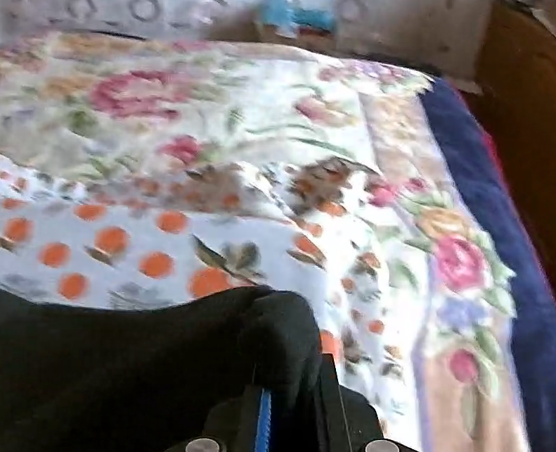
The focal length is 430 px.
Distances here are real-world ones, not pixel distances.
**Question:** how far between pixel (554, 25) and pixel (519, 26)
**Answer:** Around 9.6in.

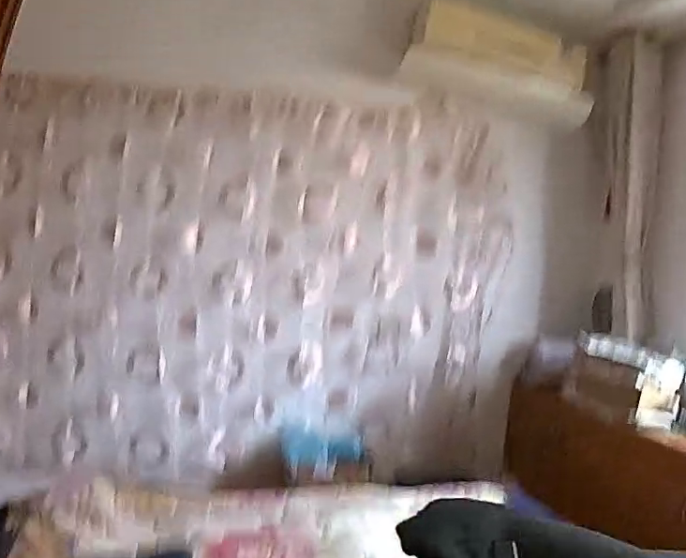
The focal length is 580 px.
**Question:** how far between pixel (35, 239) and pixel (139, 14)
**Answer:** Around 35.0in.

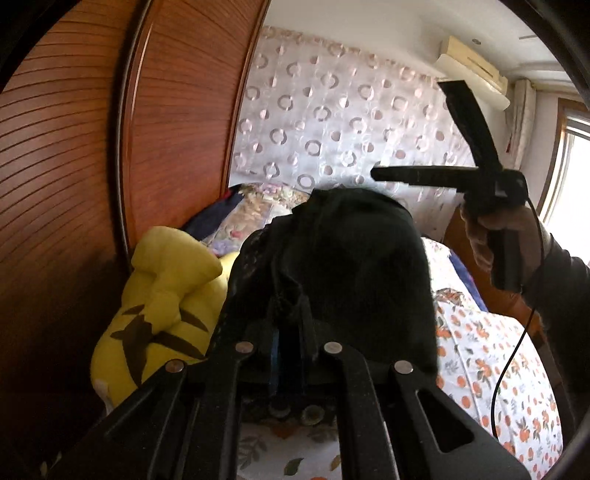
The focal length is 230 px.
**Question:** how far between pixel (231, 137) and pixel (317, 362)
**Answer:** Around 42.7in.

